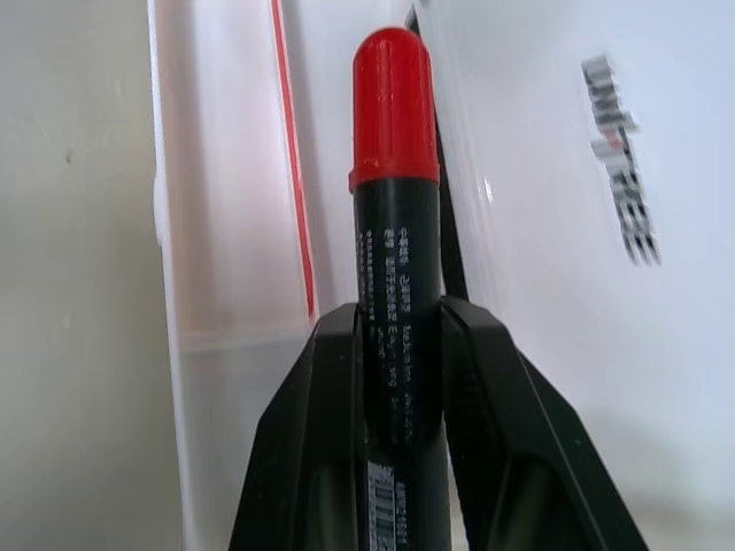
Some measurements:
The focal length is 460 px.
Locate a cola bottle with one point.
Not in this picture.

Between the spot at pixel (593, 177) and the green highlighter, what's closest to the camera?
No green highlighter in this image.

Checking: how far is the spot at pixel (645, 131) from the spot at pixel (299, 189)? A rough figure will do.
About 10 cm.

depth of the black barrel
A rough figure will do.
About 9 cm.

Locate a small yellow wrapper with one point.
Not in frame.

